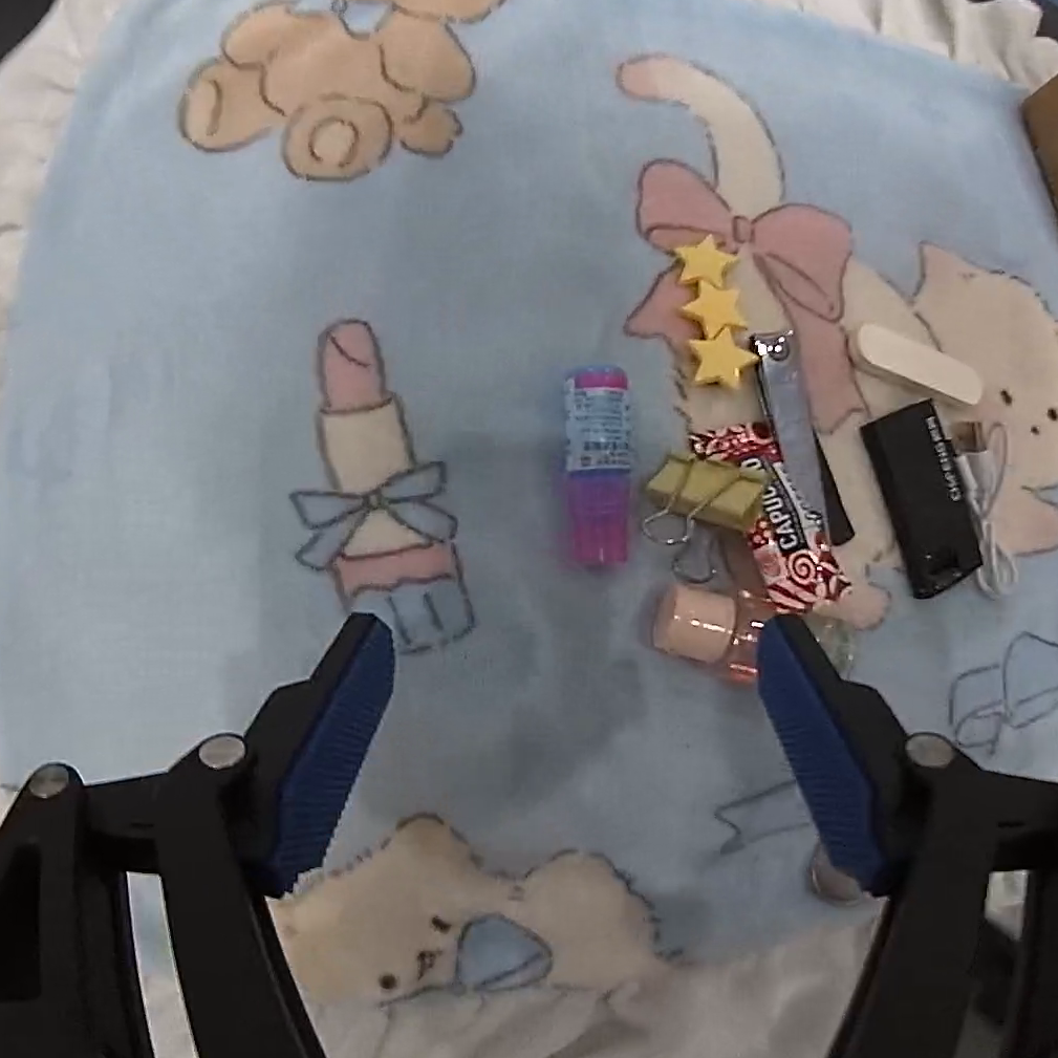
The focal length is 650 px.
Prompt: Identify the one closer to the camera: the blue cartoon blanket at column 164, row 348 or the black power bank.
Response: The blue cartoon blanket

Prompt: Identify the one closer to the camera: the small pink bottle or the nail clipper.
Response: The small pink bottle

Prompt: Identify the one closer to the camera: the nail file or the red candy.
Response: The red candy

Prompt: Distance of the yellow star clip at column 714, row 317 from the lens in mm? No need to be exact.
Response: Approx. 185 mm

Prompt: From where this photo was taken, how far away is the gold binder clip at column 704, row 490 in mm? No need to be exact.
Response: Approx. 172 mm

Prompt: How much jaw opening does the purple lip balm require in mm? No need to be exact.
Response: Approx. 17 mm

